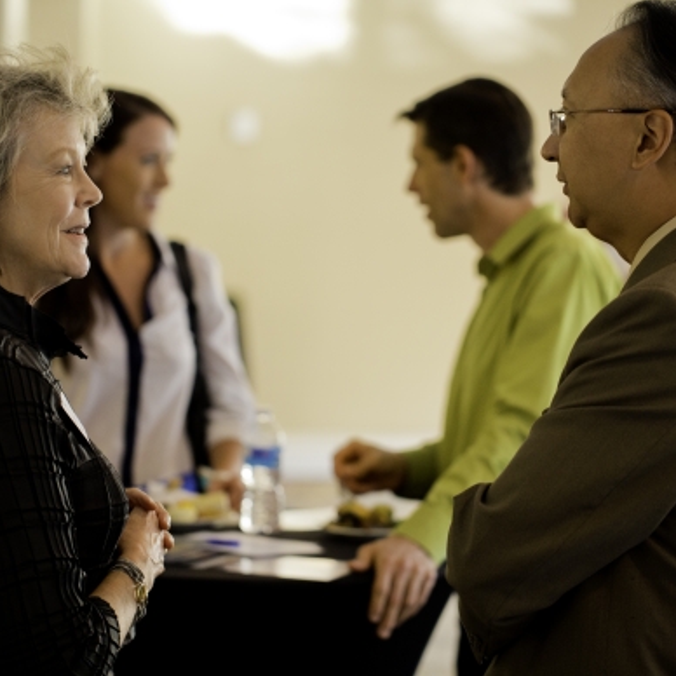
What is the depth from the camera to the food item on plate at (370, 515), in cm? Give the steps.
Edge pixels: (337, 511), (393, 518)
True size across the view ~ 13.1 cm
Apparent size = sqrt((393 - 337)**2 + (518 - 511)**2) = 56 px
Focal length ~ 1230 px
Distance = focal length * true size / apparent size = 1230 * 13.1 / 56 = 287.7 cm
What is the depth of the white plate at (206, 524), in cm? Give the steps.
Edge pixels: (171, 524), (238, 519)
True size across the view ~ 15.7 cm
Apparent size = sqrt((238 - 171)**2 + (524 - 519)**2) = 67 px
Distance = focal length * true size / apparent size = 1230 * 15.7 / 67 = 288.2 cm
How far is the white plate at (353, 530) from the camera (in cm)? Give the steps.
Edge pixels: (323, 529), (390, 532)
True size across the view ~ 15.2 cm
Apparent size = sqrt((390 - 323)**2 + (532 - 529)**2) = 67 px
Distance = focal length * true size / apparent size = 1230 * 15.2 / 67 = 279.0 cm
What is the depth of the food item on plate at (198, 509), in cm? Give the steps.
Edge pixels: (168, 510), (230, 505)
True size across the view ~ 14.8 cm
Apparent size = sqrt((230 - 168)**2 + (510 - 505)**2) = 62 px
Distance = focal length * true size / apparent size = 1230 * 14.8 / 62 = 293.6 cm
